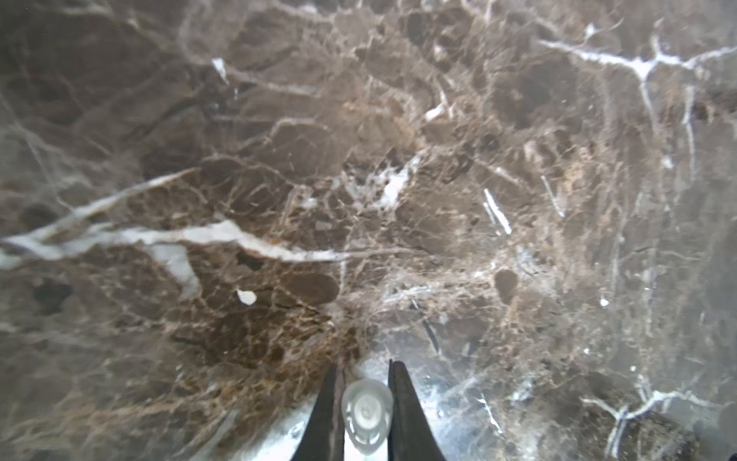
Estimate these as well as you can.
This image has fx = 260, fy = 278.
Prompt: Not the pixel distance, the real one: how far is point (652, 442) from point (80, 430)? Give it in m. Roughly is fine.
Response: 0.32 metres

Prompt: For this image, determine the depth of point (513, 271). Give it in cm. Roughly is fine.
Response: 13 centimetres

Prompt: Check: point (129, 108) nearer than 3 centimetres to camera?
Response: no

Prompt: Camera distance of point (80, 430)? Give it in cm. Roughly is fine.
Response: 7 centimetres

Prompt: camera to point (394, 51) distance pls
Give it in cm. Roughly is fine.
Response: 11 centimetres

